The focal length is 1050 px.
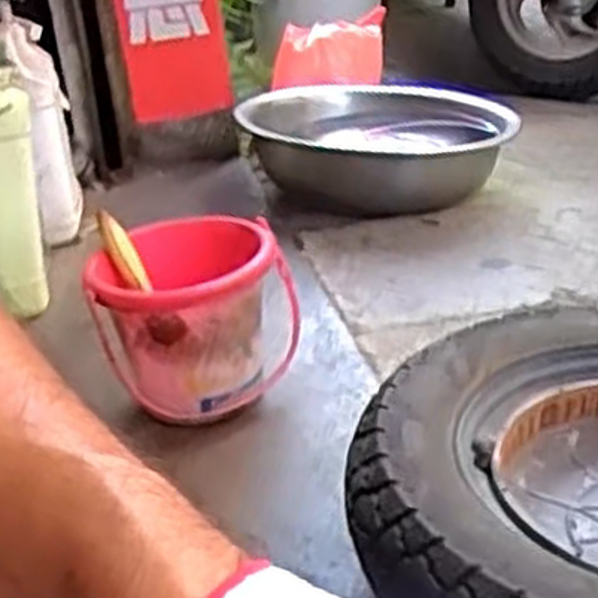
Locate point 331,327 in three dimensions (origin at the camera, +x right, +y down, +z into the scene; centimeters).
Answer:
(3.4, 2.8, 104.6)

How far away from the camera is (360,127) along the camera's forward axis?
156.0cm

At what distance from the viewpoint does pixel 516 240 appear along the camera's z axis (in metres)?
1.250

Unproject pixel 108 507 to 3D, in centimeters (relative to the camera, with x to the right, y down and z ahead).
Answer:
(-5.1, 5.6, 29.1)

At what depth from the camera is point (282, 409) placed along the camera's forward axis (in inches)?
36.41

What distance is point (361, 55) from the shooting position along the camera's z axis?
5.439 feet

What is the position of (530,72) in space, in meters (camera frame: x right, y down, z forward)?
(0.515, -0.504, 2.295)

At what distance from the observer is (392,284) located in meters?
1.147

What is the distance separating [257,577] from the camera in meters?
0.285

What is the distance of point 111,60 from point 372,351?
27.08 inches

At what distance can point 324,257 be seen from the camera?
1224 millimetres

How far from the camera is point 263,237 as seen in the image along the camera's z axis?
0.877m

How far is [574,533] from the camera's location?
2.282ft
